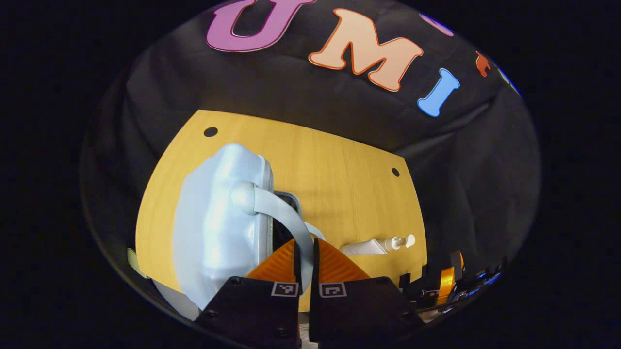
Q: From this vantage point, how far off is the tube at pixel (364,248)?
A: 0.303m
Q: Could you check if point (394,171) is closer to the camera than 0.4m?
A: no
